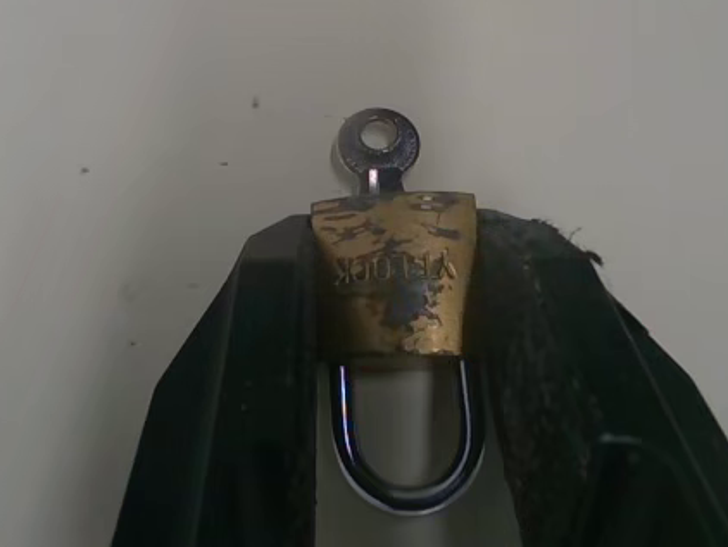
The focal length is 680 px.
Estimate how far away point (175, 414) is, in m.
0.063
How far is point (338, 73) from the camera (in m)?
0.114
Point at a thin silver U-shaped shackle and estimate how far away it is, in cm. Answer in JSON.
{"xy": [378, 168], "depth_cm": 10.4}
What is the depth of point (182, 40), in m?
0.117
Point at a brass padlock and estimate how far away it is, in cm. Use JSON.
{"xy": [397, 251], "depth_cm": 8.8}
